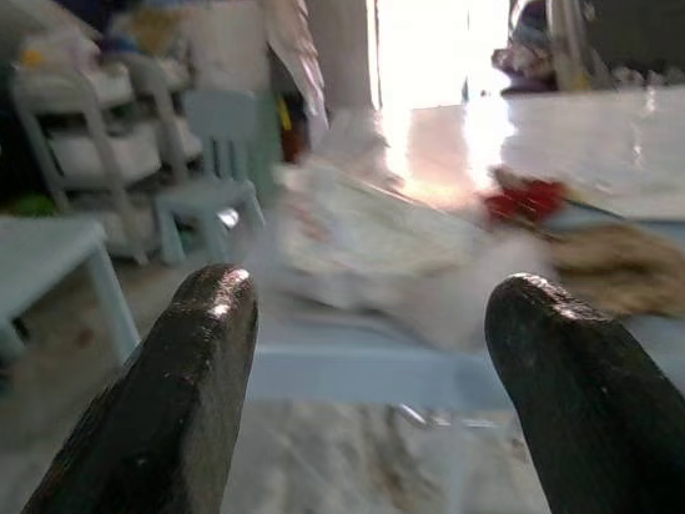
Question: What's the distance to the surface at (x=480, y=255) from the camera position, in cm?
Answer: 34.7

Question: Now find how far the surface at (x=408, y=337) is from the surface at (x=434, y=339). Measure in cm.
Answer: 1.8

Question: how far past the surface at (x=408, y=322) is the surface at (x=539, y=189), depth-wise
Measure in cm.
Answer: 12.8

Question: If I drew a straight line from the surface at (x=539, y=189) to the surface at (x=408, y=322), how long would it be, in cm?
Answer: 20.6

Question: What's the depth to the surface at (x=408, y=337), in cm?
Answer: 30.2

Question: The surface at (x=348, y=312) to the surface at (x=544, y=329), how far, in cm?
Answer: 24.9

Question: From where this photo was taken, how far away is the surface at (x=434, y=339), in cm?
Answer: 29.1

